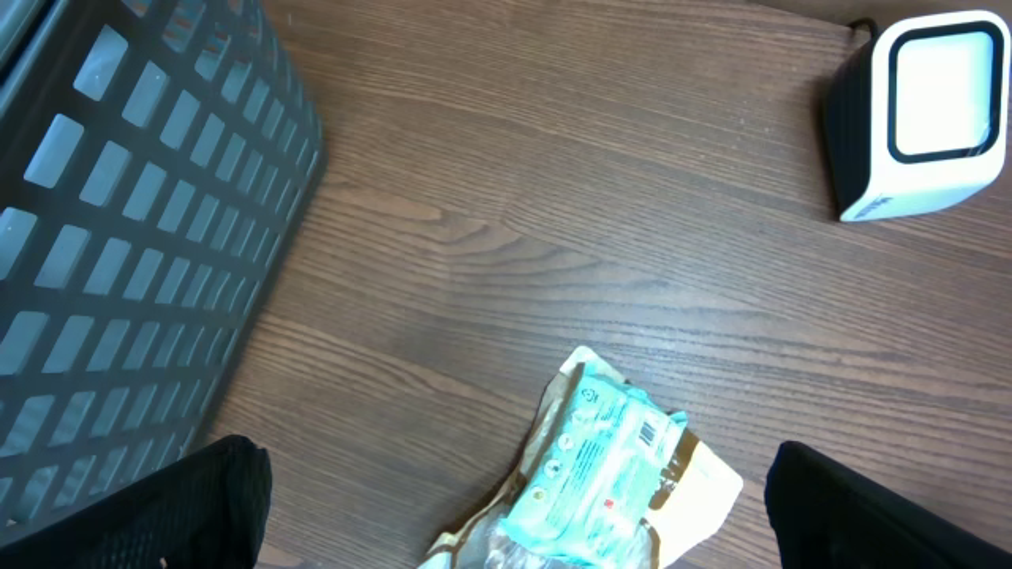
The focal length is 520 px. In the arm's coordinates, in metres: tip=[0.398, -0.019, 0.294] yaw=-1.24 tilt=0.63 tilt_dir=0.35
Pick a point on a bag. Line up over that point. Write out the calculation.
Bag: pixel (609, 490)
Where the gripper would land: (512, 399)
Gap right in the image ≈ 0.063 m
Gap up in the image ≈ -0.056 m
Image right, in the arm's axes = (cos(yaw), sin(yaw)) = (cos(-1.24), sin(-1.24)) = (0.325, -0.946)
Image up, in the arm's axes = (-sin(yaw), cos(yaw)) = (0.946, 0.325)
Move = gap right × image right + gap up × image up = 0.063 × (0.325, -0.946) + (-0.056) × (0.946, 0.325) = (-0.033, -0.078) m
Target = tip + move = (0.398, -0.019) + (-0.033, -0.078) = (0.365, -0.097) m
Distance to move = √((-0.033)² + (-0.078)²) = 0.085 m
Lined up already (within 0.02 m)? 0.085 ≥ 0.02, so no
